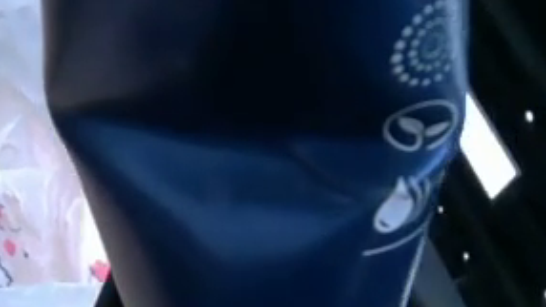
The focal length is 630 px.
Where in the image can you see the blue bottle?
(258, 119)

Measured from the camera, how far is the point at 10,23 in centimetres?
48.0

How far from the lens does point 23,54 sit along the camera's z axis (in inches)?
19.98

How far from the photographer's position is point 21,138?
0.55 meters

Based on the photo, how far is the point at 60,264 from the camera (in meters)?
0.52

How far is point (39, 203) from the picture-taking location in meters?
0.54

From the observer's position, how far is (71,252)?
523mm

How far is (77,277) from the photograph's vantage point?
507mm
